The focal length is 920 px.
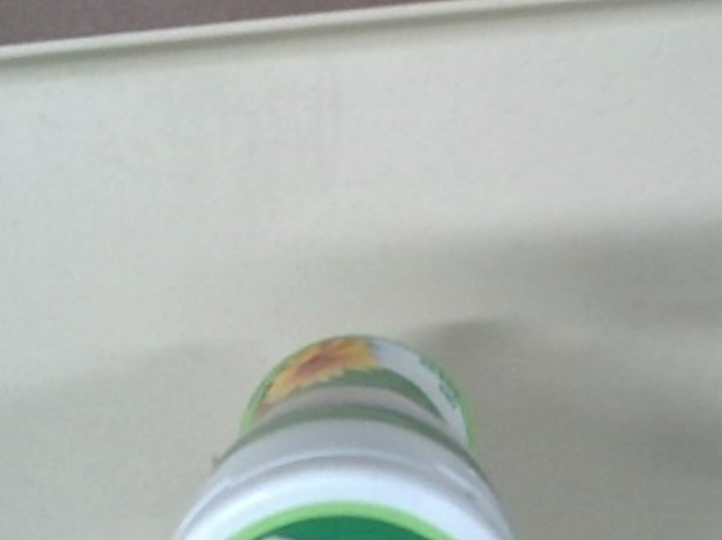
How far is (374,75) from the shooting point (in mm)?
258

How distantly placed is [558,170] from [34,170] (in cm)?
15.0

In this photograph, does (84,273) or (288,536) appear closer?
(288,536)

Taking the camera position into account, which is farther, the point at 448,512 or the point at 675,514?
the point at 675,514

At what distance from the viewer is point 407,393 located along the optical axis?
0.564 feet

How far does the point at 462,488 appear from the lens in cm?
12.7

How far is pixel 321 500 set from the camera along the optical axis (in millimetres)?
122

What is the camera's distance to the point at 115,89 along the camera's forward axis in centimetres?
26.5

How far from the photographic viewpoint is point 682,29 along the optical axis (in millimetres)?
248

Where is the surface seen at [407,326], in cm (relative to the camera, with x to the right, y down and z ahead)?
(1.4, 1.6, 26.9)

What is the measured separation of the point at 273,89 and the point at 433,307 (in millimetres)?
77

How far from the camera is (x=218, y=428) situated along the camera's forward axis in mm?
279

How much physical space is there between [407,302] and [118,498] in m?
0.108

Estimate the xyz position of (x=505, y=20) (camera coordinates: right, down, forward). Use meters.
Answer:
(0.040, -0.069, 0.252)

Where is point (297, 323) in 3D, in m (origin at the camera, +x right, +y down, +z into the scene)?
(-0.018, 0.016, 0.272)

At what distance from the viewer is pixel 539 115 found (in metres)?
0.256

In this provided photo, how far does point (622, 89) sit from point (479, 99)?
0.131 ft

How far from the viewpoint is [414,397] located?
6.69 inches

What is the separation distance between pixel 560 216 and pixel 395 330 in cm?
5.8

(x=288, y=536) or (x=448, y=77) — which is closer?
(x=288, y=536)

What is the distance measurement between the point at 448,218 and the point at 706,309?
0.079 metres
